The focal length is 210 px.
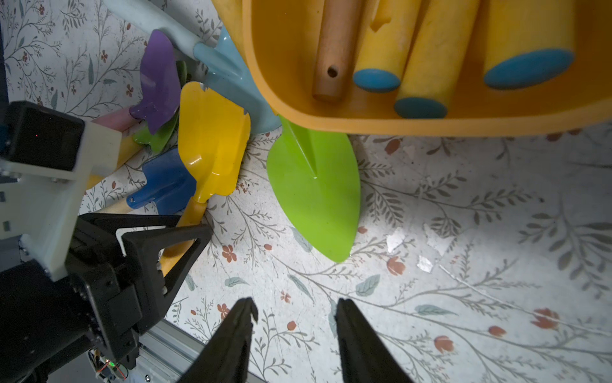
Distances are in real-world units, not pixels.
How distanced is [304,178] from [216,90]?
0.11m

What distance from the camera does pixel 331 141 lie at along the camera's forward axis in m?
0.16

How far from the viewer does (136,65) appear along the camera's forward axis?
25.0cm

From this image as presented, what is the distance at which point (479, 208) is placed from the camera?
0.13m

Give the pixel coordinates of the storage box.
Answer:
(396, 127)

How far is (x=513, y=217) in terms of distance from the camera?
0.13m

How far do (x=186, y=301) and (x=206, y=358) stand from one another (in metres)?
0.24

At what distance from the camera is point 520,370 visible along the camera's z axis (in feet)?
0.44

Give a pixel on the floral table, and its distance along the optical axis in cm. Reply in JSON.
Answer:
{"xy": [463, 248], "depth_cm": 13.9}

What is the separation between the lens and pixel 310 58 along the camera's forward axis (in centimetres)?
15.4

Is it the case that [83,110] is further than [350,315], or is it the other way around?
[83,110]

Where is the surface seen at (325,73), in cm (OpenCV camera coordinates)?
(1.9, -6.8, 13.8)

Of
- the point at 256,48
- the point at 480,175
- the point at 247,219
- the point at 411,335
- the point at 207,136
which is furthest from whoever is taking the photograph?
the point at 247,219

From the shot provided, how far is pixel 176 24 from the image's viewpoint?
0.19m

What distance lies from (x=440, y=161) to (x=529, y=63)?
63 mm

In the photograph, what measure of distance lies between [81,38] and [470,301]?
19.81 inches

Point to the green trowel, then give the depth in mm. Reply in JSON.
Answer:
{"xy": [315, 192], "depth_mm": 172}

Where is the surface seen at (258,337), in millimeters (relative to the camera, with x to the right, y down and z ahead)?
(-38, 141, 217)

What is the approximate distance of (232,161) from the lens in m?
0.19

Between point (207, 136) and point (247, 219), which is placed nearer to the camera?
point (207, 136)
